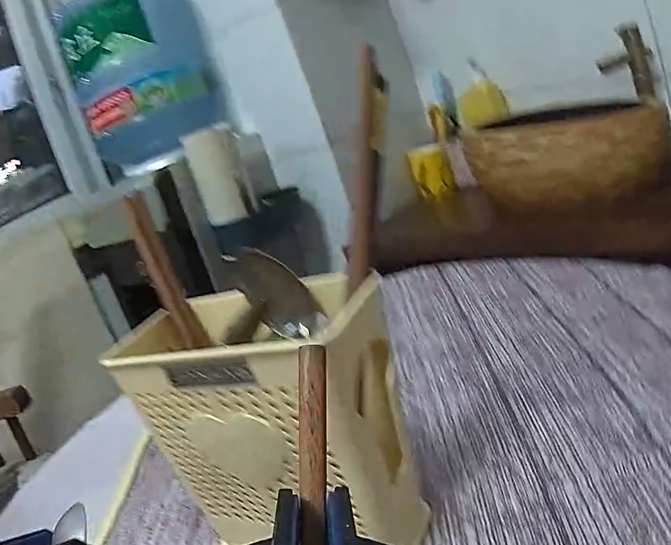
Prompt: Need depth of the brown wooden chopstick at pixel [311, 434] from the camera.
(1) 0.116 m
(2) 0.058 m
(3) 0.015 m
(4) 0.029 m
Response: 1

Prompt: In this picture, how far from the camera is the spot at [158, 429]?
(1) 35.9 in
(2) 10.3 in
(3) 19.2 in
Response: 2

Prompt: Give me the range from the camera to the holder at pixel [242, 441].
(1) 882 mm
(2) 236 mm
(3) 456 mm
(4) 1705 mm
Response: 2

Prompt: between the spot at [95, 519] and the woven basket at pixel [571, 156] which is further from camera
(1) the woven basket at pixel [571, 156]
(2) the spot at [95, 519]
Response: 1

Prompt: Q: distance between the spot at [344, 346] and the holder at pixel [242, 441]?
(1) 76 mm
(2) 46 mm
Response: 1

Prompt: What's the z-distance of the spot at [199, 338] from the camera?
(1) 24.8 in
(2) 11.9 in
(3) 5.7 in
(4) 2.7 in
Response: 2

